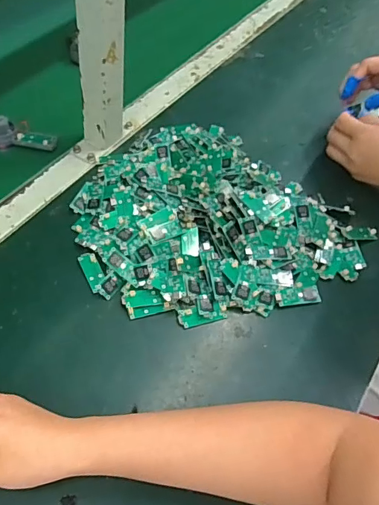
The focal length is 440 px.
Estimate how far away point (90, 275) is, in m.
0.477
